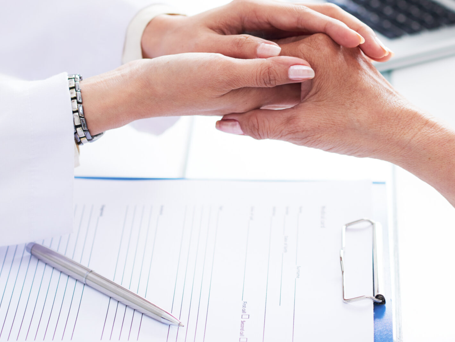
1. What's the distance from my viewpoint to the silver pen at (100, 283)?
61.0 centimeters, roughly.
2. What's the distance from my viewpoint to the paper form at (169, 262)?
62.8 centimeters, roughly.
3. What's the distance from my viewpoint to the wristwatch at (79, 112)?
65.1 centimeters, roughly.
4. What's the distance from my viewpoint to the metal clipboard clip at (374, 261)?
62.6 centimeters, roughly.
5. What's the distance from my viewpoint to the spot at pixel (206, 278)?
61.9 centimeters, roughly.
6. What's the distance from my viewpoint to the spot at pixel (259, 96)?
71.1 centimeters, roughly.
